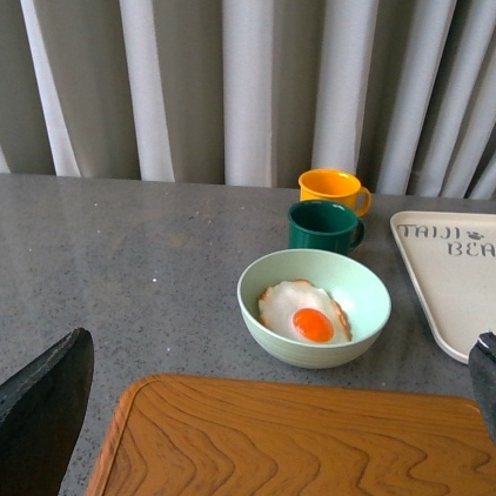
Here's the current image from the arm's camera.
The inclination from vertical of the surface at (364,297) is 21°.
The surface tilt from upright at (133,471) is 89°.
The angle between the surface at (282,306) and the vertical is 83°.
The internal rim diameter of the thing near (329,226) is 3 inches.
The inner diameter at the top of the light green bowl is 5 inches.
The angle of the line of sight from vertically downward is 57°.
